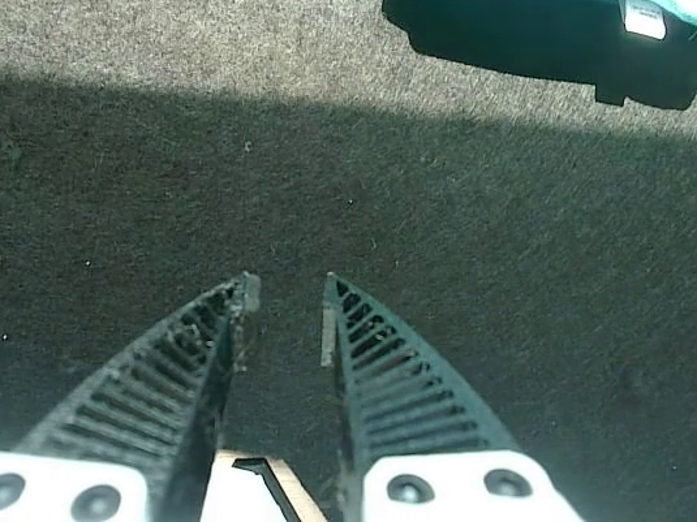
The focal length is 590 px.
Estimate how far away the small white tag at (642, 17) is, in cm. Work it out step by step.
True size ~ 1.6 cm
Endpoints: (624, 13), (663, 23)
Apparent size = sqrt((663 - 624)**2 + (23 - 13)**2) = 40 px
Distance from the camera = focal length * true size / apparent size = 590 * 1.6 / 40 = 23.6 cm
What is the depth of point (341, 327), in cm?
11.4
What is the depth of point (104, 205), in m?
0.253
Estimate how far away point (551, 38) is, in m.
0.258
